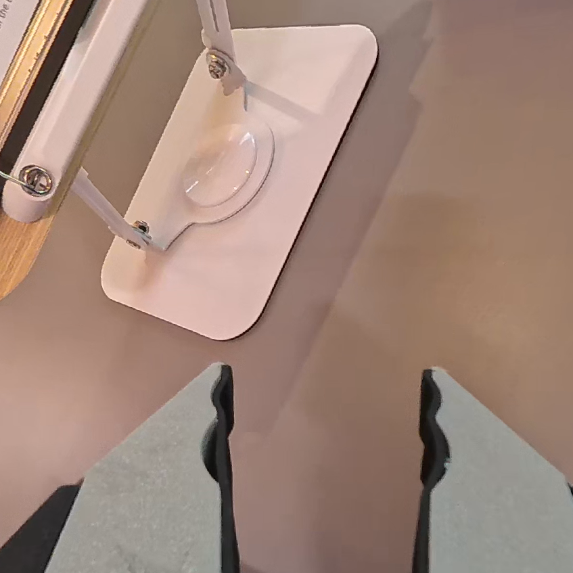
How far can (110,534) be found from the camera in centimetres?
7.8

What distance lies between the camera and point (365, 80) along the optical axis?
0.383 m

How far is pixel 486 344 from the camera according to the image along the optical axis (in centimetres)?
26.5

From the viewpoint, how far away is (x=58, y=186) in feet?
0.810

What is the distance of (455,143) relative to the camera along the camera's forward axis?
32.9 cm

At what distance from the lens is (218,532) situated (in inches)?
3.03

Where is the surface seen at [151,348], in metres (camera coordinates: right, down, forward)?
(-0.093, 0.049, 0.392)

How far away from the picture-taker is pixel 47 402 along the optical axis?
0.430 m

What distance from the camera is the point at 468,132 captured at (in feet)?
1.073

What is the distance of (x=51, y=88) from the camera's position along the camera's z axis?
0.849 feet
